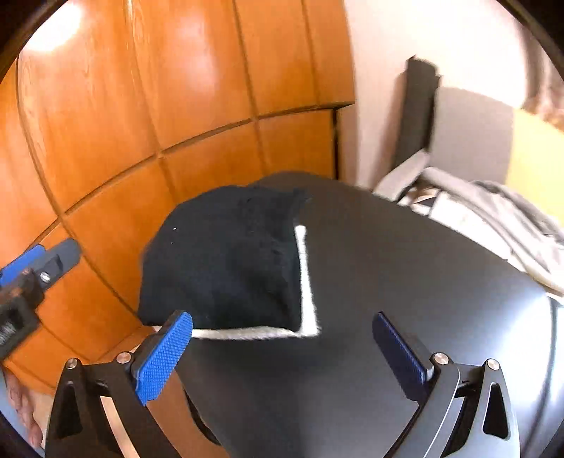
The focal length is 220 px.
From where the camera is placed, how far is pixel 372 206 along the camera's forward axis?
540 millimetres

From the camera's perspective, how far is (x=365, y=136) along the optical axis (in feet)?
4.082

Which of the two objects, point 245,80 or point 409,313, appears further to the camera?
point 245,80

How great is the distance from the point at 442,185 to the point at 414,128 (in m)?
0.349

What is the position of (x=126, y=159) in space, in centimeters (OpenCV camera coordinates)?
(-52.0, -29.0, 53.8)

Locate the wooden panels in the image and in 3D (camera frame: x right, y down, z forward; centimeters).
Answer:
[176, 87], at (-36.6, -54.7, 52.8)

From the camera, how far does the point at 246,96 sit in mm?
718

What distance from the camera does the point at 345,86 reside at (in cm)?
101.7

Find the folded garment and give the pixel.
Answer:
(225, 257)

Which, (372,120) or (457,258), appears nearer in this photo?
(457,258)

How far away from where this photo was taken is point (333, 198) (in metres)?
0.592

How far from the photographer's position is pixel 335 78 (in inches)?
37.29

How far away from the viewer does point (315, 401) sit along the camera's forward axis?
0.731 ft

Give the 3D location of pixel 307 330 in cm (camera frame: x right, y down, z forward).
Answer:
(3.8, 12.7, 30.6)

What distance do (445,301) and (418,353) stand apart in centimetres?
33.0

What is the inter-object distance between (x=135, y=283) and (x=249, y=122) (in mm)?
824

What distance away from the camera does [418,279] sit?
0.340 metres

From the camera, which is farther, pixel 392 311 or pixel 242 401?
pixel 392 311

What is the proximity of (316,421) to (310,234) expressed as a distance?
37.3cm

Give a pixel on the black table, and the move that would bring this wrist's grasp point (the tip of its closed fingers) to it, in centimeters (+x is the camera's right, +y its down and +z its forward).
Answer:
(405, 264), offset (23.8, -0.1, 24.2)
